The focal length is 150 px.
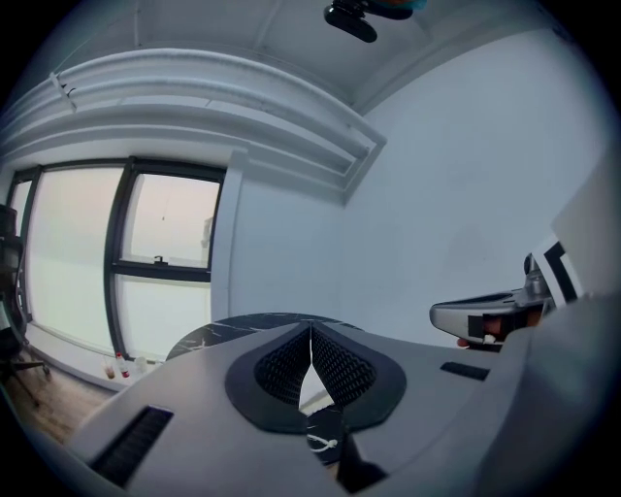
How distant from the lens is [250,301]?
0.887 meters

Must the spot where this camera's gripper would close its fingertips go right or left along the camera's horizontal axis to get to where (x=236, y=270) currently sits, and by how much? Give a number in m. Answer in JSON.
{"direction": "left", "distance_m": 0.471}

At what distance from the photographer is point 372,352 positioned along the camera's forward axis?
0.204 ft

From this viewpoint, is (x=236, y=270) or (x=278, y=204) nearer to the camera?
(x=236, y=270)

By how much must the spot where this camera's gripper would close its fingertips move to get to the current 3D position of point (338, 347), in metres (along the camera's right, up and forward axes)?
(0.008, -0.003, -0.035)

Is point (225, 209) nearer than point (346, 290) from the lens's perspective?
Yes

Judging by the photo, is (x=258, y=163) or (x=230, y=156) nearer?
(x=230, y=156)

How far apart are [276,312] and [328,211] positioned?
0.901m

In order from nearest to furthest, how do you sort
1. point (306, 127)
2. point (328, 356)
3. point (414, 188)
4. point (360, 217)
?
point (328, 356)
point (414, 188)
point (306, 127)
point (360, 217)

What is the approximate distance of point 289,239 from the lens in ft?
3.436

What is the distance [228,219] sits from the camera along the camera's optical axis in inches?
32.41

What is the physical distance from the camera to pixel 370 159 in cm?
106.7

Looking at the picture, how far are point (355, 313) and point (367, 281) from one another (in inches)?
11.01

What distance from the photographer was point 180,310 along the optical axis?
86.9cm

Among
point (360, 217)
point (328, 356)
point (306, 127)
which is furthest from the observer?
point (360, 217)

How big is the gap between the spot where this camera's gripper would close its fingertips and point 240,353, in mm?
65

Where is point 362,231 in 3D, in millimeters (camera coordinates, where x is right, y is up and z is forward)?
(415, 144, 1119)

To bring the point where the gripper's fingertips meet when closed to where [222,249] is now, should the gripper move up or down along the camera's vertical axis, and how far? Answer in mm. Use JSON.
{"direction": "up", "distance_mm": 52}

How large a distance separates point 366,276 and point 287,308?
623 millimetres

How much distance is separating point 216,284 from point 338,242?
3.185 feet

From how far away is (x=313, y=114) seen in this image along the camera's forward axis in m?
0.807

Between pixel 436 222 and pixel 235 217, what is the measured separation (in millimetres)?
1176

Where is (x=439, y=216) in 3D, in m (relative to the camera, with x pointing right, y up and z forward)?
(0.686, 0.175, 0.624)

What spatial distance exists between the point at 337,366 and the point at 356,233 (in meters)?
1.180

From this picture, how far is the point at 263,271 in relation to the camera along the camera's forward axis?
37.12 inches

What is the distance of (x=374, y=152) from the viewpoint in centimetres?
102.8

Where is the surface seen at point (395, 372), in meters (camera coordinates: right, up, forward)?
(0.036, -0.052, 0.046)
